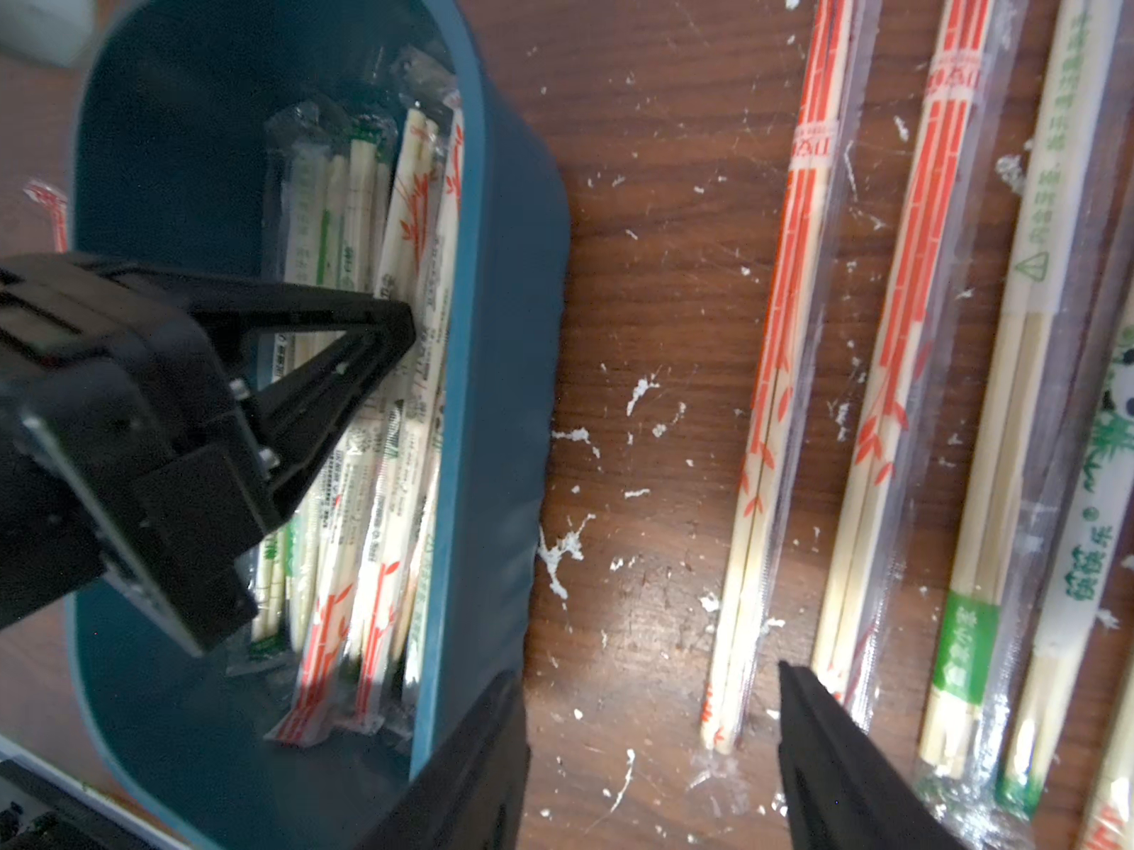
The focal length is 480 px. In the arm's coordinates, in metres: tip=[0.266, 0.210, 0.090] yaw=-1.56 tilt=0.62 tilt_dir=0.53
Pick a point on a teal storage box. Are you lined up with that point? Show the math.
Teal storage box: at (200, 66)
Where the gripper would land if lowered vertically: (713, 601)
Gap right in the picture ≈ -0.167 m
Gap up in the picture ≈ 0.172 m
Picture right, in the arm's axes = (cos(yaw), sin(yaw)) = (cos(-1.56), sin(-1.56)) = (0.011, -1.000)
Picture up, in the arm's axes = (-sin(yaw), cos(yaw)) = (1.000, 0.011)
Move = gap right * picture right + gap up * picture up = -0.167 * (0.011, -1.000) + 0.172 * (1.000, 0.011) = (0.170, 0.169) m
Goal = tip + move = (0.266, 0.210) + (0.170, 0.169) = (0.436, 0.379) m
Distance to move = sqrt(0.170^2 + 0.169^2) = 0.240 m
Lined up (within 0.02 m)? 0.240 >= 0.02, so no
